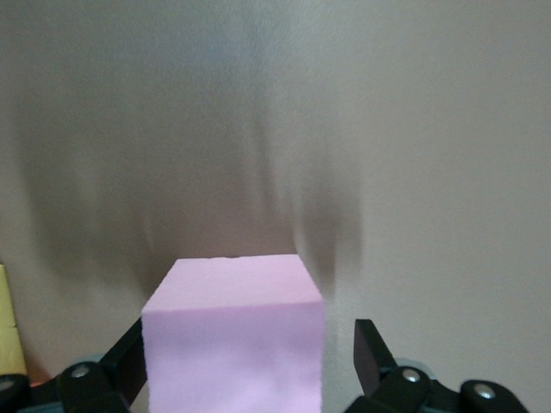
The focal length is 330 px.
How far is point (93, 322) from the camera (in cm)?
16.7
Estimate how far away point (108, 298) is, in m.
0.166
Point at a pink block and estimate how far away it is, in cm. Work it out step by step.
Pixel: (234, 326)
Edges: (143, 333), (324, 333)
Apparent size = 324 - 143 = 181 px
Physical size ≈ 6.0 cm
Depth = focal length · physical size / apparent size = 330 · 6.0 / 181 = 10.9 cm
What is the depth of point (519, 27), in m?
0.169
